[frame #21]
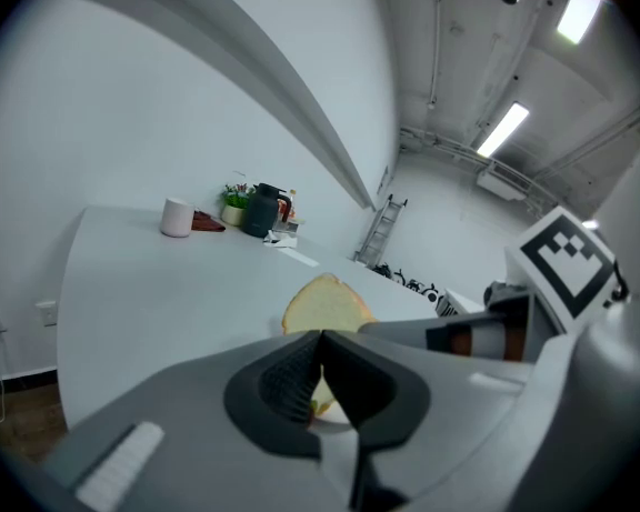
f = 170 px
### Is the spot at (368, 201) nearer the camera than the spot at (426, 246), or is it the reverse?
the spot at (368, 201)

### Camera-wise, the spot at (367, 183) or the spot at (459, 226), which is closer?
the spot at (367, 183)

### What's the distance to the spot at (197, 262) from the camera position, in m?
0.31 m

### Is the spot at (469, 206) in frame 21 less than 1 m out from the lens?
no

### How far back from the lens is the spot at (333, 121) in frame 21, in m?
0.85 m

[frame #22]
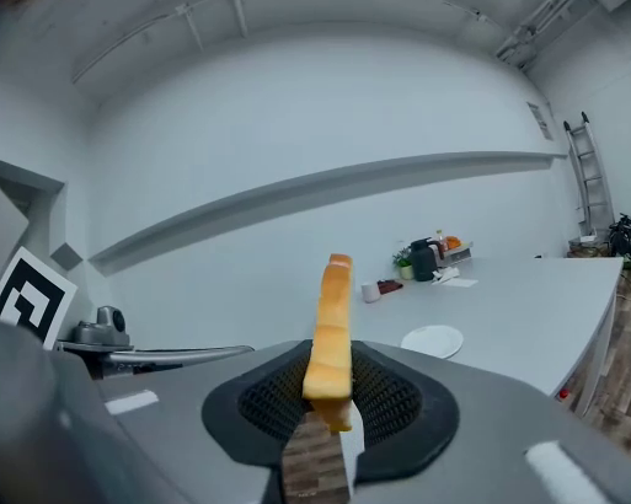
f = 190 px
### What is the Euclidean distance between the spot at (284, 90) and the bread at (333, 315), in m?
1.38 m

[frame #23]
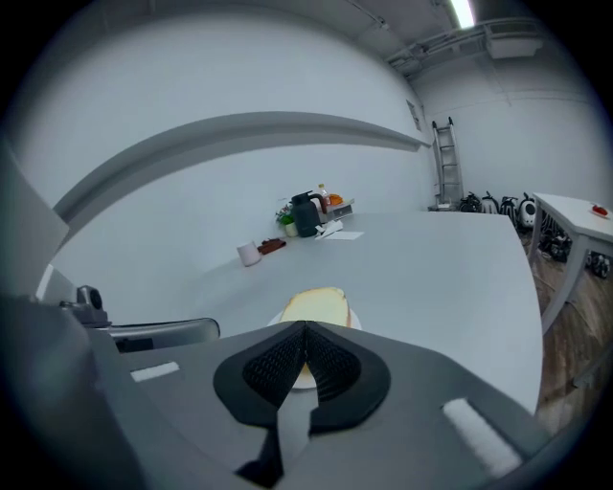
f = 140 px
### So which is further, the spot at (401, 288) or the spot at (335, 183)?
the spot at (335, 183)

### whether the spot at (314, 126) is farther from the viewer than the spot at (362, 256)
yes

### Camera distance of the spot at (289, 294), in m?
0.33 m

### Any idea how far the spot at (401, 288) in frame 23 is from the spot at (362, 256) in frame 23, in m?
0.16 m

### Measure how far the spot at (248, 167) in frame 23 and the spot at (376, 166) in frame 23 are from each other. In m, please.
1.26 m

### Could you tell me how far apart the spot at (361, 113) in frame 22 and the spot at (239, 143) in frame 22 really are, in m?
0.76 m

